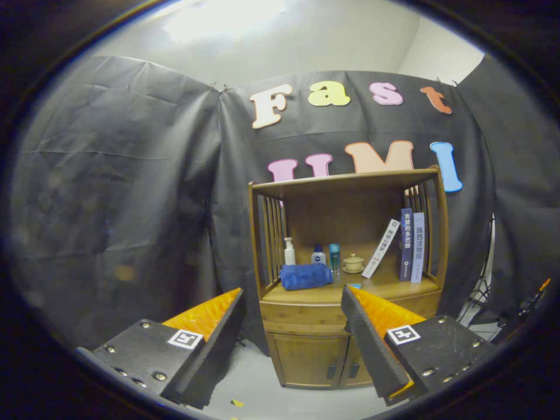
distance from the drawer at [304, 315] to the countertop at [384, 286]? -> 28 cm
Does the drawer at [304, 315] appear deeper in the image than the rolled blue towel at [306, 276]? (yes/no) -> no
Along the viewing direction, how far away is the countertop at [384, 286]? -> 51 cm
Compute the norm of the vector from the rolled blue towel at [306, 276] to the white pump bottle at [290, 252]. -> 19 cm
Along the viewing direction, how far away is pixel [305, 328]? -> 47 cm
